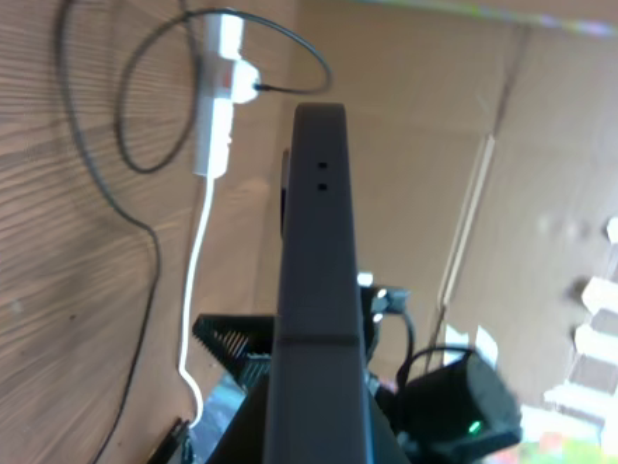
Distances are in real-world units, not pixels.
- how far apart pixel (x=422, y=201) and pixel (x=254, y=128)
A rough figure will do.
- 39 cm.
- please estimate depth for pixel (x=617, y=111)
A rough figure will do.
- 88 cm.
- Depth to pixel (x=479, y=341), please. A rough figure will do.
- 103 cm.
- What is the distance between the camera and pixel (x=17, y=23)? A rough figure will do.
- 28 cm.
